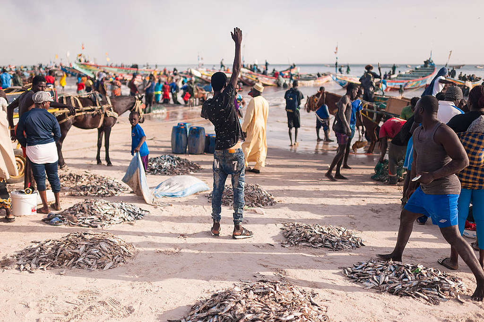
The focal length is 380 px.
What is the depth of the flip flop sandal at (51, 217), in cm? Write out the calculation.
Endpoints: (42, 220), (61, 220)
Actual size ≈ 29.8 cm
Size in the image = 61 - 42 = 19 px
Depth = focal length × actual size / size in the image = 380 × 29.8 / 19 = 596.0 cm
